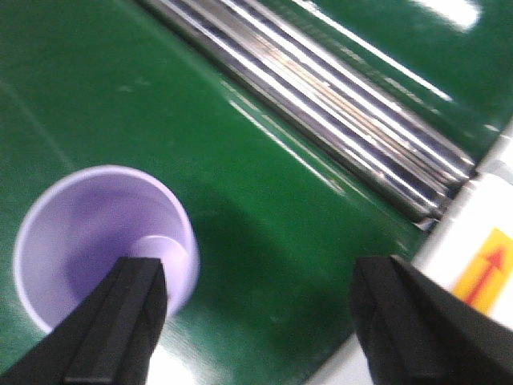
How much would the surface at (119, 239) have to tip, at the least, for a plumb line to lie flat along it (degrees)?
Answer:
Approximately 12°
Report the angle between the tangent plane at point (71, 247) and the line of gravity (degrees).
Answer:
Approximately 4°
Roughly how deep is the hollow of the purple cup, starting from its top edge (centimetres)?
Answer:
Approximately 10cm
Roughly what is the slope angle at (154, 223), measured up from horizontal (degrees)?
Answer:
Approximately 78°
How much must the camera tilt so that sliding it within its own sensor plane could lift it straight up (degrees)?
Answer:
Approximately 74°
